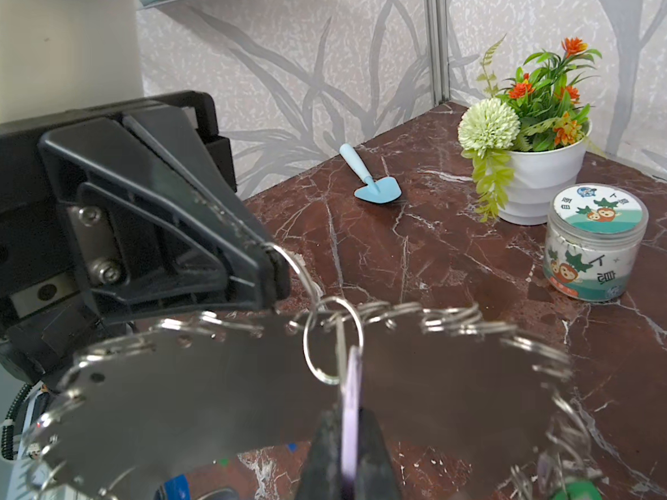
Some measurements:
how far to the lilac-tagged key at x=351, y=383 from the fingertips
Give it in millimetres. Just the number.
15
